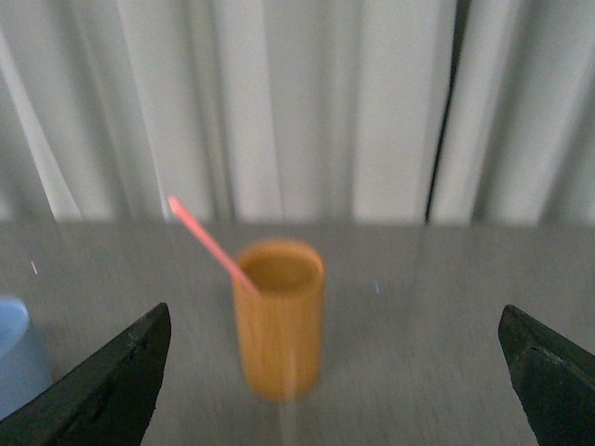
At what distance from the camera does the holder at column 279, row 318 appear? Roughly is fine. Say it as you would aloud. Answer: Three hundred fourteen millimetres.
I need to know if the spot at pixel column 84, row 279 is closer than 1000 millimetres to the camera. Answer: Yes.
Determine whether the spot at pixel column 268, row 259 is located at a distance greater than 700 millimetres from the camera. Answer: No.
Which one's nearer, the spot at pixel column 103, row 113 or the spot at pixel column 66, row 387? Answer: The spot at pixel column 66, row 387.
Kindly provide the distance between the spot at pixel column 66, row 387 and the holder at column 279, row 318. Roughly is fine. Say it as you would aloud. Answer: Two hundred fifty-one millimetres.
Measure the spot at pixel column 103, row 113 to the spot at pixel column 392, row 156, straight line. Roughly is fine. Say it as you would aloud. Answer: Four hundred forty-seven millimetres.
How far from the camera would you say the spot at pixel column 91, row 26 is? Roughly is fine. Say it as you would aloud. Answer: Five hundred forty-five millimetres.
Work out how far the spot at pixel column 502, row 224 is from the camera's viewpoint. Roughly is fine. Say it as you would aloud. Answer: Six hundred thirty-seven millimetres.
